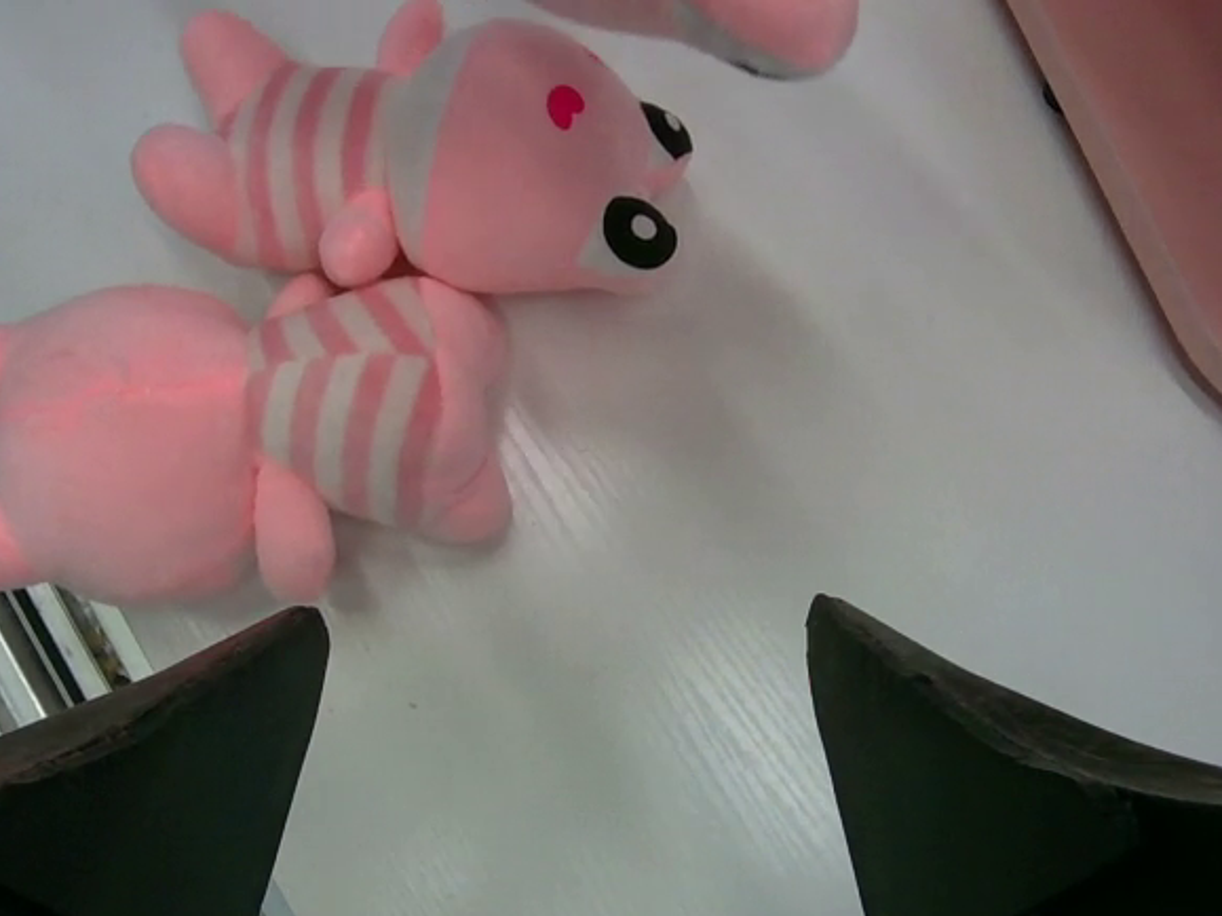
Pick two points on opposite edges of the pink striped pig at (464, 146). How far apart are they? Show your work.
Real size ~ 19.8 cm
Edges: (151, 132), (689, 157)
Size in pixels = sqrt((689 - 151)**2 + (157 - 132)**2) = 539 px
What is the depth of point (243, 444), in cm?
27.6
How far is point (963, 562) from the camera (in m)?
0.34
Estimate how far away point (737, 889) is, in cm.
31.2
